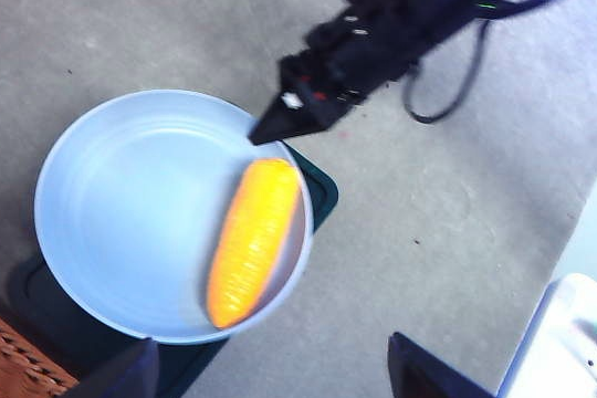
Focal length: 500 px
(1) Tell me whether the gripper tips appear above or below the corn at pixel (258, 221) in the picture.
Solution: below
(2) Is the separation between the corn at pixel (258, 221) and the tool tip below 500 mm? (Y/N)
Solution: Y
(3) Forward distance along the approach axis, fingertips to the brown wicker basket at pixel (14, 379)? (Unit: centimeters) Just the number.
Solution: 17.6
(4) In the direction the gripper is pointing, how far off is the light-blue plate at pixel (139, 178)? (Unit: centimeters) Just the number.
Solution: 31.8
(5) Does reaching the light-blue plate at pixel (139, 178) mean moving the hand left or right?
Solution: left
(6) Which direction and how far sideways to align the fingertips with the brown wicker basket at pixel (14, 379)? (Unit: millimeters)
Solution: left 175
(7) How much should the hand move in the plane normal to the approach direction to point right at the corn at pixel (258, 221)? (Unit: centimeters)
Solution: left 1.5 and down 6.6
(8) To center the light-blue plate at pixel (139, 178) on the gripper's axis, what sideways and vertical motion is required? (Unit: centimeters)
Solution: left 11.8 and down 4.1
